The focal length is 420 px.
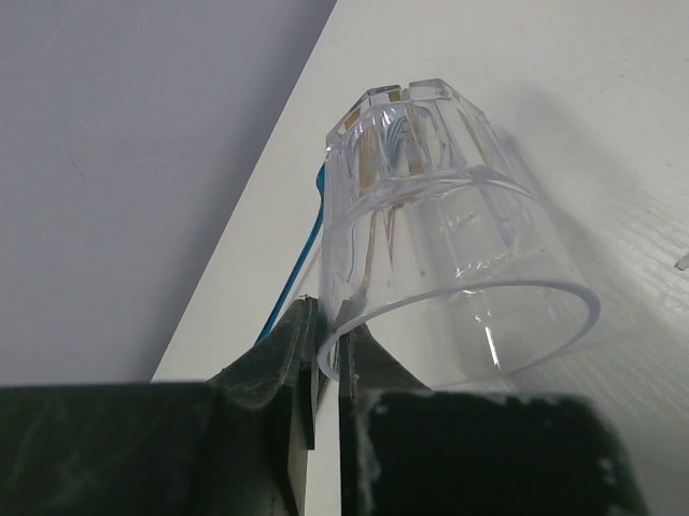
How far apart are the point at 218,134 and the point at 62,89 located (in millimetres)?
112

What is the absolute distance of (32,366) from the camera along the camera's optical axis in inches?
17.20

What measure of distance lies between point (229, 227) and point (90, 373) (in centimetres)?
25.8

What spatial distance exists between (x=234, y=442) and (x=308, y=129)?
0.289 meters

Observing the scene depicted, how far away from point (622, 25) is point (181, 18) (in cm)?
27.9

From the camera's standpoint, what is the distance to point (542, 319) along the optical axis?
5.85 inches

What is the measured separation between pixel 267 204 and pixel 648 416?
0.277m

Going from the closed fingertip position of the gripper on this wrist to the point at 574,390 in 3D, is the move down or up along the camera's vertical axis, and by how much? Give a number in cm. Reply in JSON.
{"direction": "down", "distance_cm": 2.6}

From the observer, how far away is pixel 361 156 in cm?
14.5

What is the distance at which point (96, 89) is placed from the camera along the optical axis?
305 mm

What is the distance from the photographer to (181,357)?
420 mm

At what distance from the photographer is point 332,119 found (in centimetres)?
28.3

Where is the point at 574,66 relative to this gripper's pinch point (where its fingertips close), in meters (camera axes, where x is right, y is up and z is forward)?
(0.090, 0.091, 0.009)

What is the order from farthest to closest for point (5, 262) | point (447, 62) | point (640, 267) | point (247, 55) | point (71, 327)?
point (71, 327) > point (5, 262) > point (247, 55) > point (447, 62) > point (640, 267)

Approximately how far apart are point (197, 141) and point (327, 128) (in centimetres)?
13.6

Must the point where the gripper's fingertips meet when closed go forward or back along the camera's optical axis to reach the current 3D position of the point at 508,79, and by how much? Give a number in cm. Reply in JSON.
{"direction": "forward", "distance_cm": 3.1}

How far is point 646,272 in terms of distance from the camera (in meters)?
0.128

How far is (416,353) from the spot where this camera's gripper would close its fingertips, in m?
0.058

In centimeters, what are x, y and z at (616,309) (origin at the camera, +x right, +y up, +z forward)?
(8.5, -1.5, 13.2)

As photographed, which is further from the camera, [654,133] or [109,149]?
[109,149]

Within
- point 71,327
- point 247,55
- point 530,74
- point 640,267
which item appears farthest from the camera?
point 71,327

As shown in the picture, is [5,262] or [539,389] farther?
[5,262]

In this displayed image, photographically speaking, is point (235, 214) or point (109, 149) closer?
point (109, 149)

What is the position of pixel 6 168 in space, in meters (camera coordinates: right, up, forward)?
(-0.258, 0.071, 0.314)

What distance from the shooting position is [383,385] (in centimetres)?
7.6

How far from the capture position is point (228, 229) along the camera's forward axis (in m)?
0.389

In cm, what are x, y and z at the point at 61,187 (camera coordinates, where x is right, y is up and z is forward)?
(-23.3, 6.0, 33.7)
